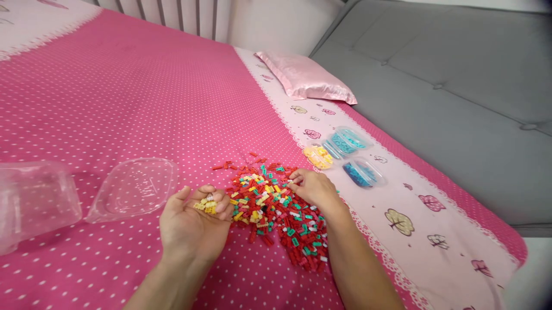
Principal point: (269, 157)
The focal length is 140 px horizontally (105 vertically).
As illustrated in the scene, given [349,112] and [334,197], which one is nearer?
[334,197]

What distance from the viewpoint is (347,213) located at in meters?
0.210

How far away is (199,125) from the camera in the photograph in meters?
0.356

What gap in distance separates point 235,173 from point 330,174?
0.962 ft

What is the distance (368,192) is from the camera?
0.400 metres

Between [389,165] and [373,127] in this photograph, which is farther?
[373,127]

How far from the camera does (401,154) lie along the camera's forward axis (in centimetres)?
62.4

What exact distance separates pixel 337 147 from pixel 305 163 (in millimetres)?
150

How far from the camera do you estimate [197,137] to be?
326 millimetres

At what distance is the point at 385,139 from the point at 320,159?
56.3 cm

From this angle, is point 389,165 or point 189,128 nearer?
point 189,128

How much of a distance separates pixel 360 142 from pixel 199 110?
493mm

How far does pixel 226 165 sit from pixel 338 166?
0.349 metres

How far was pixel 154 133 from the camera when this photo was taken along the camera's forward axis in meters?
0.295

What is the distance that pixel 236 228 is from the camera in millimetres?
222

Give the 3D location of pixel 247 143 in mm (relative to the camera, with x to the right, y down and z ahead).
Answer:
(-59, -49, 370)

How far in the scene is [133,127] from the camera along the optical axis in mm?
292

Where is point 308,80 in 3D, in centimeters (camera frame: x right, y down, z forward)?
(20.4, -52.7, 70.8)

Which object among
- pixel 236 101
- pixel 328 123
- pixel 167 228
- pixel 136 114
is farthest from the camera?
pixel 328 123

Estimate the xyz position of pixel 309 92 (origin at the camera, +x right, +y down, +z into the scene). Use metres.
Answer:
(0.217, -0.465, 0.738)

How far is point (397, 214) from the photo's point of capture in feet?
1.199

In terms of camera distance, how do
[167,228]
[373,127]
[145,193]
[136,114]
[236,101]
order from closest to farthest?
[167,228]
[145,193]
[136,114]
[236,101]
[373,127]

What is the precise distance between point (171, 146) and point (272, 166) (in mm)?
228
